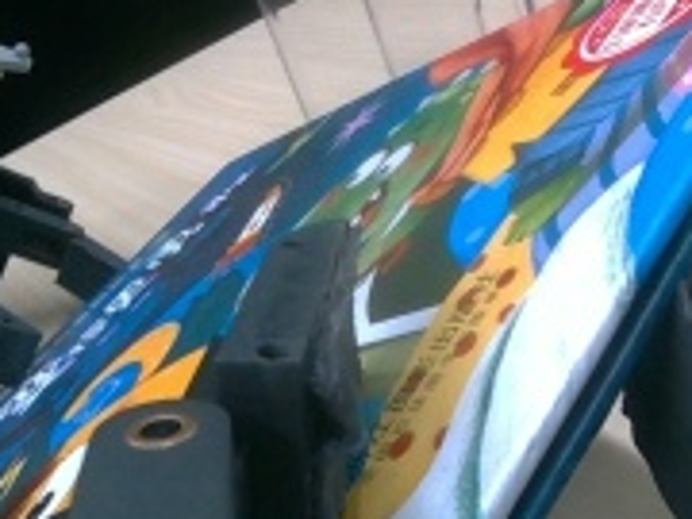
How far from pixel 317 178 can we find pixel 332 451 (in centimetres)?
15.5

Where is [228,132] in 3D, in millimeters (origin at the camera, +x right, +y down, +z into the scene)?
(-69, -76, 505)

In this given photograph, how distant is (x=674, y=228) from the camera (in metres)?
0.09

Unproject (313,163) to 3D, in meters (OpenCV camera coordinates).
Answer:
(-0.009, -0.029, 0.250)

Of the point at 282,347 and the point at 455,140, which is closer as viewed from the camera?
the point at 282,347

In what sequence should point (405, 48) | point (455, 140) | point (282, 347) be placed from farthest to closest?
point (405, 48) > point (455, 140) > point (282, 347)

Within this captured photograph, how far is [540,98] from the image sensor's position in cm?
16.7

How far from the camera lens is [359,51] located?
0.38m

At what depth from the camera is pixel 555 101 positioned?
0.527 feet

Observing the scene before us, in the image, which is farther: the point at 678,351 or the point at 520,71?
the point at 520,71

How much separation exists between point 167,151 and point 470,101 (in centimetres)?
34.8

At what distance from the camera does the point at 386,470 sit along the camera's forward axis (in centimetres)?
8.9

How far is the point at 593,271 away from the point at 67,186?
1.575 ft

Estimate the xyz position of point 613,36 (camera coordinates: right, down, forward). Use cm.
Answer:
(5.4, -4.5, 16.4)

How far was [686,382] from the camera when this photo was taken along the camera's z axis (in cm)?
8.2

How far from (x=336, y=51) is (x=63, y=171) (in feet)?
0.82

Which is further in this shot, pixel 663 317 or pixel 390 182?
pixel 390 182

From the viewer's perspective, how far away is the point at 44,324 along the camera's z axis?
1.268 feet

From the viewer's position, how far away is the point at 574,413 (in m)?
0.08

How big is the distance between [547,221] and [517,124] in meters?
0.06

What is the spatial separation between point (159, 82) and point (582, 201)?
57.7 cm

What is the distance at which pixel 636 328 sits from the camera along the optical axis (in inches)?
3.21

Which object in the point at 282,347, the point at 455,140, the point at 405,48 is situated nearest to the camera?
the point at 282,347
